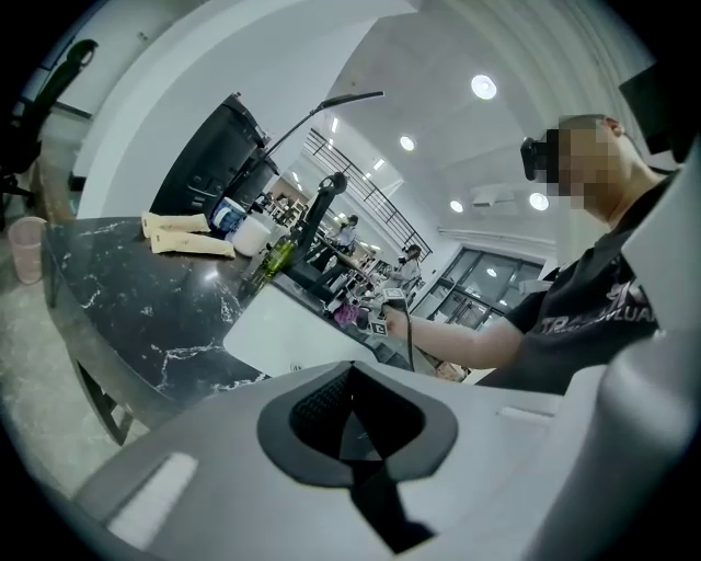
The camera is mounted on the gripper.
Q1. How much more distant than the surface at (313,215) is the surface at (456,373)? [centimeters] Format: JSON
A1. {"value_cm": 228}

Q2. which is deeper the surface at (470,164) or the surface at (218,279)
Format: JSON
A2. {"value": "surface at (470,164)"}

Q3. Please tell me the depth of the surface at (482,168) as seen from the camera. [centimeters] Format: JSON
A3. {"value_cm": 312}

Q4. What's the depth to the surface at (478,229)? [centimeters] Format: JSON
A4. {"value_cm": 484}

Q5. What's the depth to the surface at (251,285)? [centimeters] Format: JSON
A5. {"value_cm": 34}

